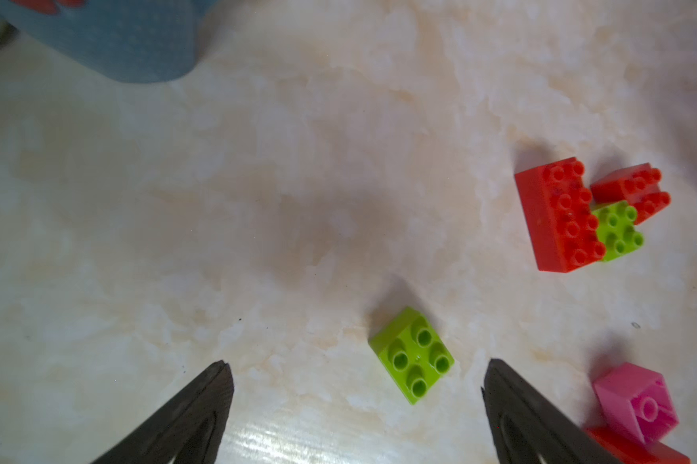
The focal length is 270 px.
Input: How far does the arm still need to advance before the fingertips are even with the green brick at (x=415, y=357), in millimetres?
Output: about 31 mm
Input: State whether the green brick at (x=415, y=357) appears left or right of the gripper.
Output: right
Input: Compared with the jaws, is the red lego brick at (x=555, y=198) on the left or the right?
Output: right
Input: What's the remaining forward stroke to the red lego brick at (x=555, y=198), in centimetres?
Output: about 8.8 cm
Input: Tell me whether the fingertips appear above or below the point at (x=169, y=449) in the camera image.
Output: above
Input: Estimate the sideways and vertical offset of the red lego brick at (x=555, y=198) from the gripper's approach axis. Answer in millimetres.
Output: right: 122 mm, then up: 30 mm
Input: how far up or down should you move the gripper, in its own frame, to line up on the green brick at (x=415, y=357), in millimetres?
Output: down: 29 mm
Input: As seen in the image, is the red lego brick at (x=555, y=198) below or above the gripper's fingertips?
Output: above
